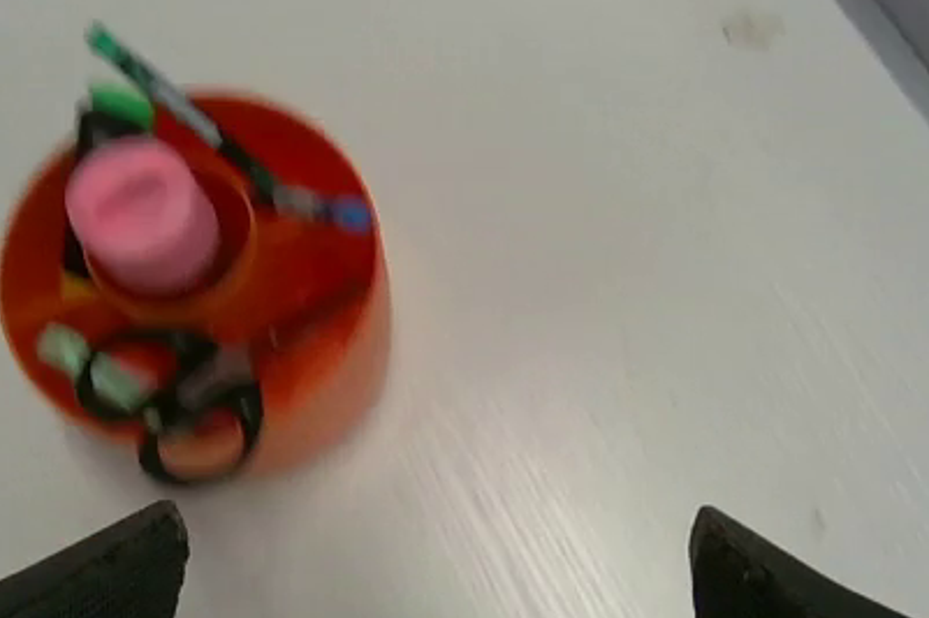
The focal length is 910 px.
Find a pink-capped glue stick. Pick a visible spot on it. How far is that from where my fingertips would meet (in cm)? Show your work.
Where the fingertips would meet: at (434, 522), depth ~ 14.9 cm
Pink-capped glue stick: at (140, 211), depth ~ 29.1 cm
Forward = object depth - fingertip depth = 29.1 - 14.9 = 14.2 cm
Right of the fingertips ~ -10.1 cm
Down from the fingertips ~ -8.4 cm
Distance = sqrt(forward**2 + right**2 + down**2) = sqrt(14.2**2 + (-10.1)**2 + (-8.4)**2) = 19.3 cm
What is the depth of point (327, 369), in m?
0.346
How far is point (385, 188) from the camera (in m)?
0.460
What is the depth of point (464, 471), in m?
0.426
